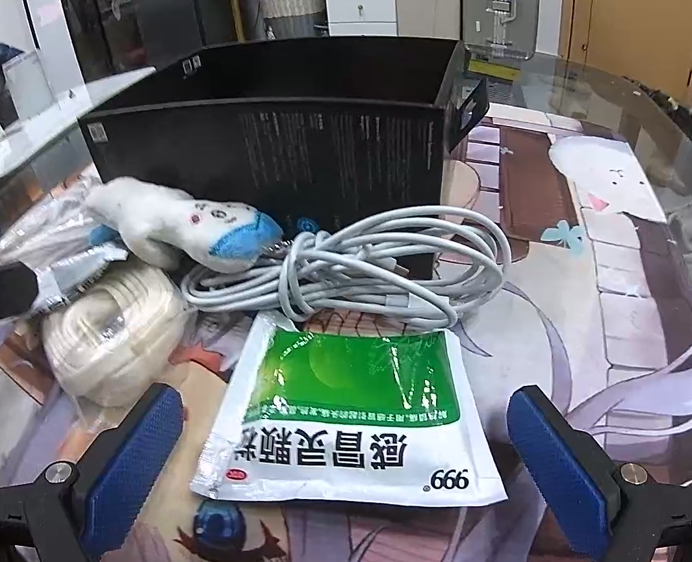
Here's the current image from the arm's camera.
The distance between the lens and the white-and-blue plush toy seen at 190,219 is 143 mm.
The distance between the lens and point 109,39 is 2028 mm.
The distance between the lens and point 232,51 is 225 mm.
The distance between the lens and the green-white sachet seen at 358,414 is 103 mm.
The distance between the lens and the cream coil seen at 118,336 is 120 mm.
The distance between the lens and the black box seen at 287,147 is 137 mm.
